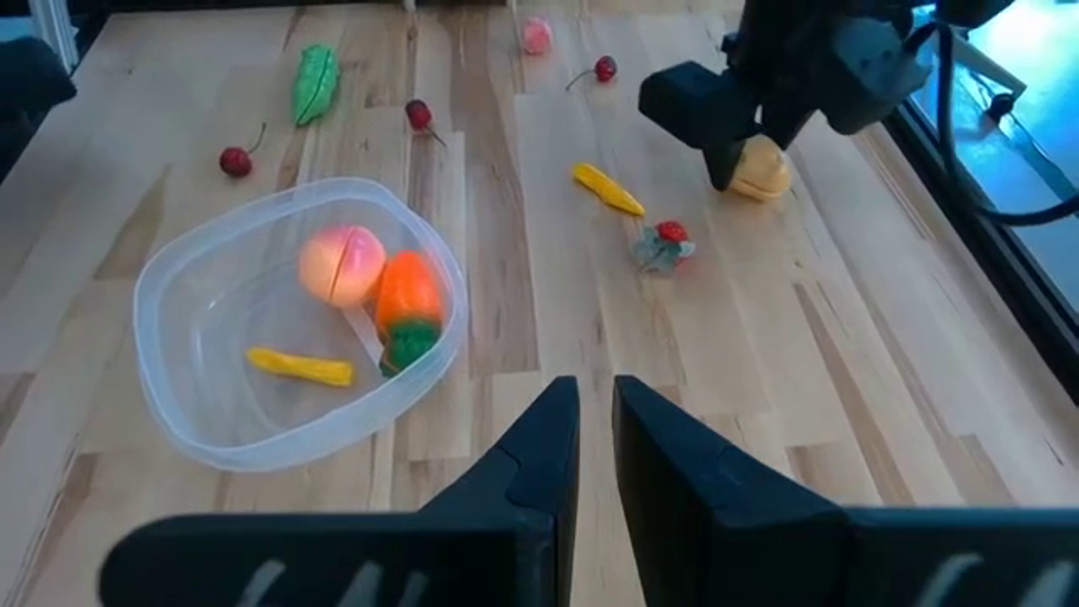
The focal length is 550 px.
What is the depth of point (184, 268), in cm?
37.7
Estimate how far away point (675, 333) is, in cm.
35.5
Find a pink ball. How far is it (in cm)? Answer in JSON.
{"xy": [536, 36], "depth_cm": 51.7}
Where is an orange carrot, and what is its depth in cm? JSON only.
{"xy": [410, 294], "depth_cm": 32.1}
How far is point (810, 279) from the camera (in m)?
0.381
